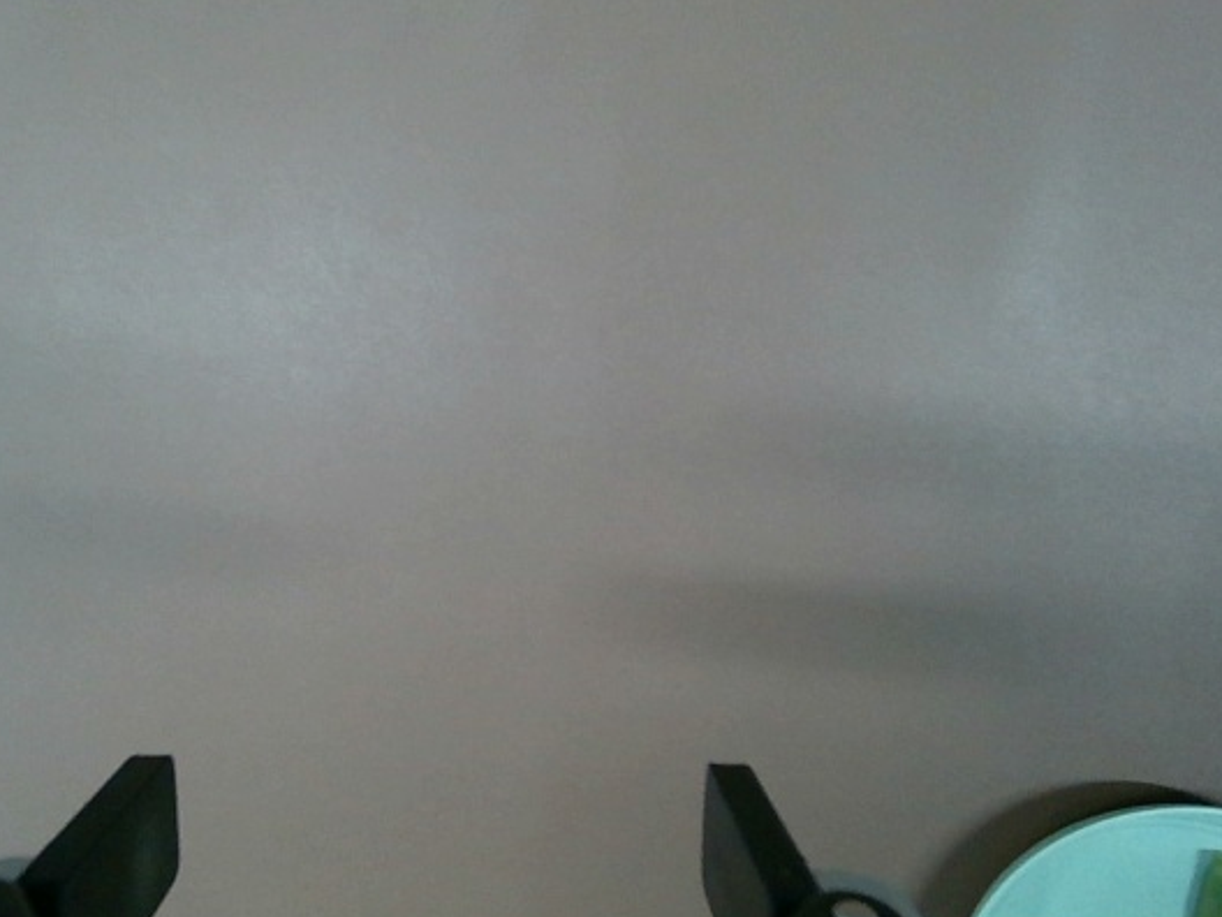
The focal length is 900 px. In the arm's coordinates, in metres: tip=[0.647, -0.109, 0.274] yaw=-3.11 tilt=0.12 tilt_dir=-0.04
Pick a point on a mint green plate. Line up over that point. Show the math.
Mint green plate: pixel (1109, 874)
Where the gripper would land: (544, 548)
Error right in the picture ≈ 0.264 m
Error up in the picture ≈ -0.154 m
Picture right, in the arm's axes = (cos(yaw), sin(yaw)) = (cos(-3.11), sin(-3.11)) = (-1.000, -0.032)
Picture up, in the arm's axes = (-sin(yaw), cos(yaw)) = (0.032, -1.000)
Move = error right × picture right + error up × picture up = 0.264 × (-1.000, -0.032) + (-0.154) × (0.032, -1.000) = (-0.269, 0.146) m
Goal = tip + move = (0.647, -0.109) + (-0.269, 0.146) = (0.378, 0.037) m
Distance to move = √((-0.269)² + 0.146²) = 0.306 m
Already lined up (within 0.02 m)? 0.306 ≥ 0.02, so no
